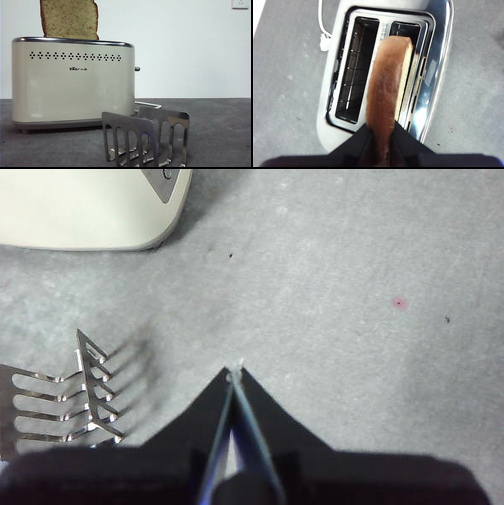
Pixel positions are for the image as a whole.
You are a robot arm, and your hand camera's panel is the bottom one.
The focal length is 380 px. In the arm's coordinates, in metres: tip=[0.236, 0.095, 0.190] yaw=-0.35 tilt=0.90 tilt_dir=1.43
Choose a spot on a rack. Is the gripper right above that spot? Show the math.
Rack: at (55, 399)
Where the gripper would land: (298, 450)
Gap right in the picture ~ -0.227 m
Gap up in the picture ~ 0.049 m
Picture right, in the arm's axes = (cos(yaw), sin(yaw)) = (cos(-0.35), sin(-0.35)) = (0.939, -0.343)
Picture up, in the arm's axes = (-sin(yaw), cos(yaw)) = (0.343, 0.939)
Move = gap right * picture right + gap up * picture up = -0.227 * (0.939, -0.343) + 0.049 * (0.343, 0.939) = (-0.196, 0.124) m
Target = tip + move = (0.236, 0.095) + (-0.196, 0.124) = (0.040, 0.219) m
Length of the move = sqrt((-0.196)**2 + 0.124**2) = 0.232 m
Lined up (within 0.02 m)? 0.232 >= 0.02, so no
